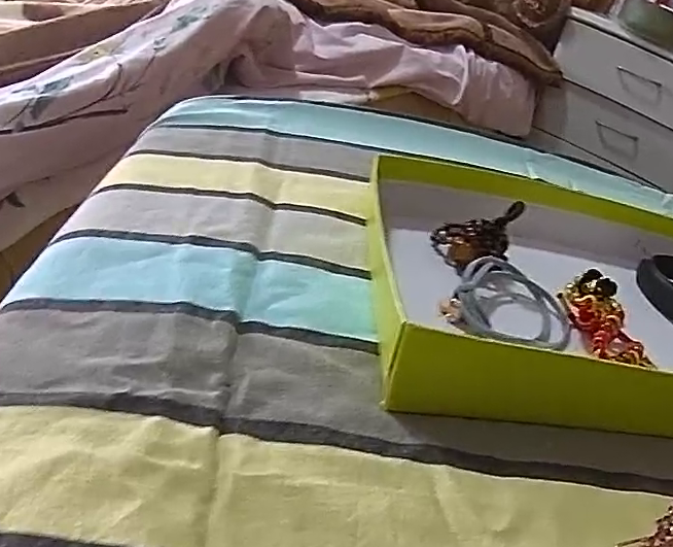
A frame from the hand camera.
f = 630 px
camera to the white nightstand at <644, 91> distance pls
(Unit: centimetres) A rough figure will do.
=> 121cm
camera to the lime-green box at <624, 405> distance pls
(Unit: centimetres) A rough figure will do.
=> 20cm
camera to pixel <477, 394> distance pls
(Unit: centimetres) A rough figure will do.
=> 20cm
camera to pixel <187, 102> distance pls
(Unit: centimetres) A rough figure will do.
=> 44cm
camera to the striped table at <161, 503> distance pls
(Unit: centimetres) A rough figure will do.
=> 16cm
